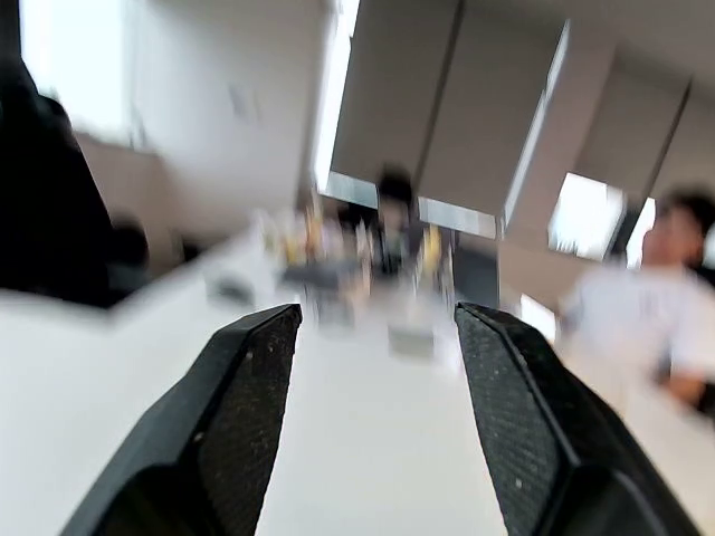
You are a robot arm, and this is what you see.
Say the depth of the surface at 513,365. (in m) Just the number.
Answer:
0.064
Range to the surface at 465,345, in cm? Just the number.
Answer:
9.3
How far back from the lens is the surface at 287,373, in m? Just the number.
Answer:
0.093
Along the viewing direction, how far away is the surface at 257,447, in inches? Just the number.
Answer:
2.7
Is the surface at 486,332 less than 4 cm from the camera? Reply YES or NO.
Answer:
NO
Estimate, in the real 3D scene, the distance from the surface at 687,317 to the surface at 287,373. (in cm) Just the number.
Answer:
140.6
